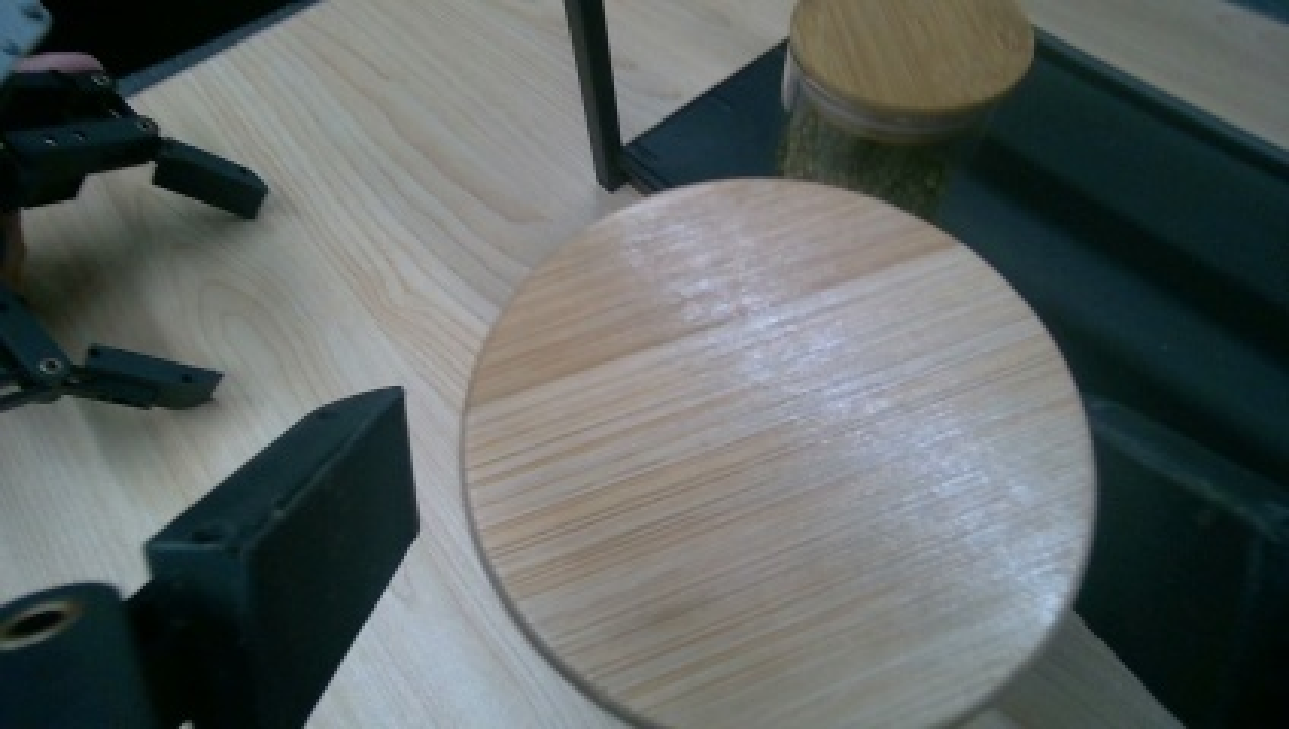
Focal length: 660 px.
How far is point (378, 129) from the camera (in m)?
0.365
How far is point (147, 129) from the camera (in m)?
0.302
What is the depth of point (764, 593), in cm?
7.8
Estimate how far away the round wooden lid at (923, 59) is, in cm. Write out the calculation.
Physical size ≈ 6.4 cm
Edges: (794, 59), (1029, 59)
Size in the image = 1029 - 794 = 235 px
Distance from the camera = focal length * physical size / size in the image = 660 * 6.4 / 235 = 18.0 cm
